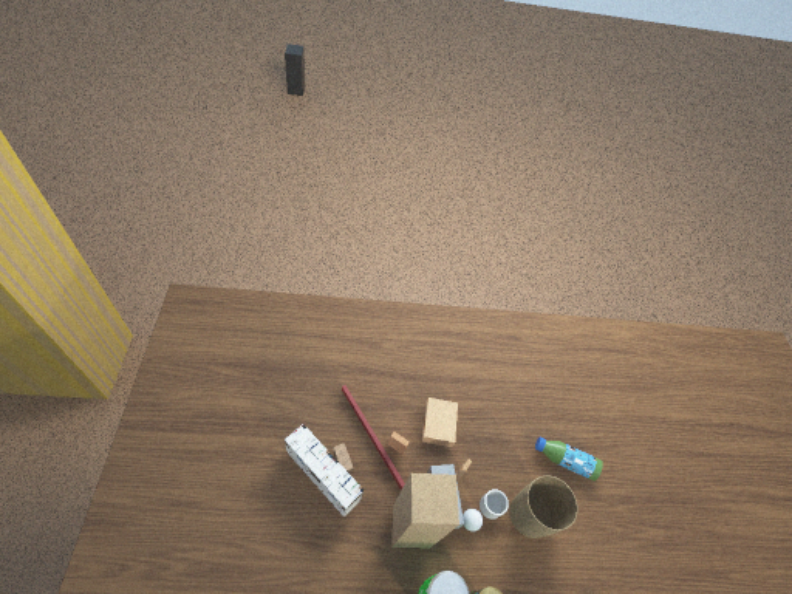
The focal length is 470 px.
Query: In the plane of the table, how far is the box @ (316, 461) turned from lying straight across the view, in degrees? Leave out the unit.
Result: 44
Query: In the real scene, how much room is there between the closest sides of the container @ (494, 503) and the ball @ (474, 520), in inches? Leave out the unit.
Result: 0.5
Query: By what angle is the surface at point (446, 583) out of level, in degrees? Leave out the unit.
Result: 1
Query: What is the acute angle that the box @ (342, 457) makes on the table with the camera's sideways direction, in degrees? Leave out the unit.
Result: 66
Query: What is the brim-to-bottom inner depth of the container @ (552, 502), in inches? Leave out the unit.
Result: 4.5
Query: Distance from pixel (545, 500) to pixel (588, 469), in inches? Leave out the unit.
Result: 4.7
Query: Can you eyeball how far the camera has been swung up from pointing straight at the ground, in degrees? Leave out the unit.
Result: 36
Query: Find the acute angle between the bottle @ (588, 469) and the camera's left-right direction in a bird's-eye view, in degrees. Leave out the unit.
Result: 24
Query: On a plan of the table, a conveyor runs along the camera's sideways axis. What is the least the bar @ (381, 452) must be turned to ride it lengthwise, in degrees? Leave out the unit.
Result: 58
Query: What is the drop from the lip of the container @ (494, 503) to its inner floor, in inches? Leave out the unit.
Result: 1.4
